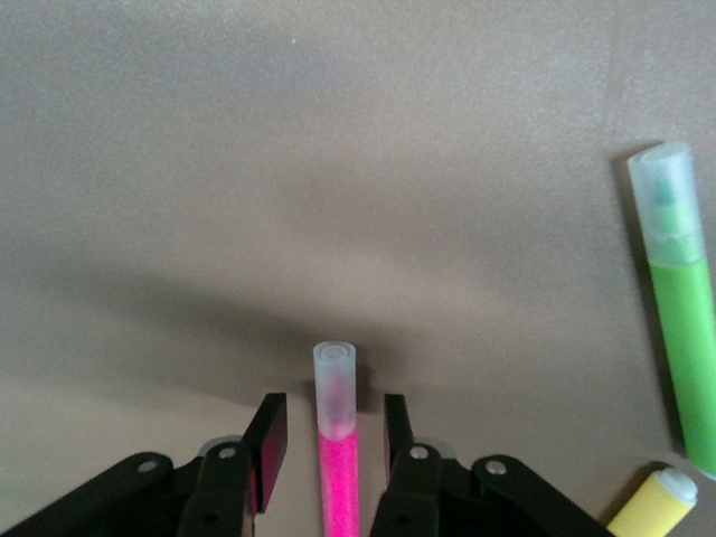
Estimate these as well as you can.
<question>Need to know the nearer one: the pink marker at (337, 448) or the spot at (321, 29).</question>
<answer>spot at (321, 29)</answer>
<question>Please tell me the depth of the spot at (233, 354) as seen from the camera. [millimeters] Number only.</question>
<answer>167</answer>
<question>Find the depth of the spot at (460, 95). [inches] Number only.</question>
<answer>5.0</answer>
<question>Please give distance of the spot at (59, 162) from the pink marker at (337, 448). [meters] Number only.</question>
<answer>0.141</answer>
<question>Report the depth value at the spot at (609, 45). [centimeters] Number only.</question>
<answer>11.9</answer>
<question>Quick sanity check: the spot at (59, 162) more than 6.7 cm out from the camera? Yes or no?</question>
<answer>yes</answer>
